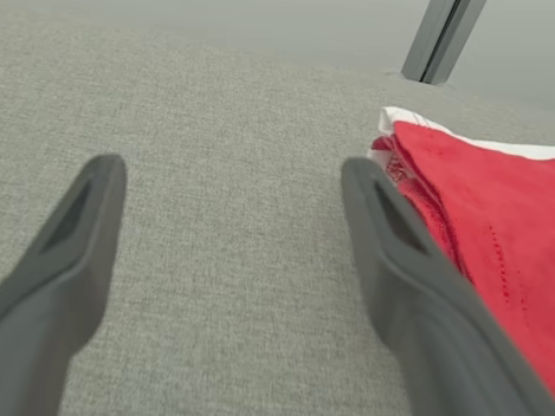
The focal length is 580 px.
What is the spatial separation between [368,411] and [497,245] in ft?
0.229

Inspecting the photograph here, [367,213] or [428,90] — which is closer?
[367,213]

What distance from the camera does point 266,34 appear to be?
0.712m

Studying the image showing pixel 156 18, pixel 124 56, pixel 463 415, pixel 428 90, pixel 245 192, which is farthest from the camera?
pixel 156 18

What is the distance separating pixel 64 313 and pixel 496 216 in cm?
16.5

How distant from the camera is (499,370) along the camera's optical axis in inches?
2.70

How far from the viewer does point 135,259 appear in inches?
8.92

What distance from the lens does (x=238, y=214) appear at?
0.851 feet

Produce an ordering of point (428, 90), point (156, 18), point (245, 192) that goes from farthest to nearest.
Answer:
point (156, 18) → point (428, 90) → point (245, 192)

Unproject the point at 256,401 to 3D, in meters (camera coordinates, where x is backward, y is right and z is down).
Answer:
(-0.196, -0.007, 0.062)

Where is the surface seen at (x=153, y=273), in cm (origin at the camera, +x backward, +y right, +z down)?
(-22.4, -4.7, 2.4)

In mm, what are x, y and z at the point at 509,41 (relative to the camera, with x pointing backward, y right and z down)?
(-727, 297, -213)

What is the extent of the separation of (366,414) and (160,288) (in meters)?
0.083

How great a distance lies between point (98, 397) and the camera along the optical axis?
18.5 centimetres

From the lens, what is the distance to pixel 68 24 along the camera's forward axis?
39.3 centimetres

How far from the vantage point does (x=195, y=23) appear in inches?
27.66

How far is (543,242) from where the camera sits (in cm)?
20.1

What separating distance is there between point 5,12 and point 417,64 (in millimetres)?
519

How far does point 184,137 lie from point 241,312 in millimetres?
112

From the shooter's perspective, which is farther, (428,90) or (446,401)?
(428,90)

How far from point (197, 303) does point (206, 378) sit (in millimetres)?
30

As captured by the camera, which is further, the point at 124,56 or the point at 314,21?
the point at 314,21

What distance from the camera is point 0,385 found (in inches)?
2.55
